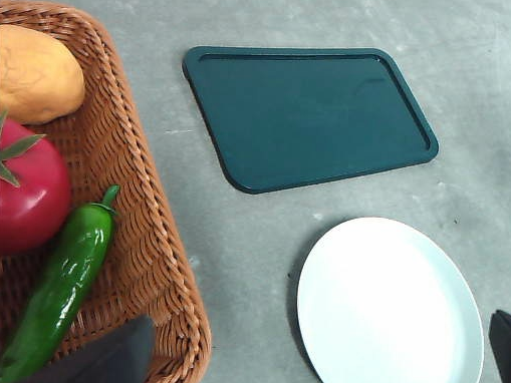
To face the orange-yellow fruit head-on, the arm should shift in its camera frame up.
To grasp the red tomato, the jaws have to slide left.
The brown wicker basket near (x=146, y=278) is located twenty-one centimetres from the end effector's fingertips.
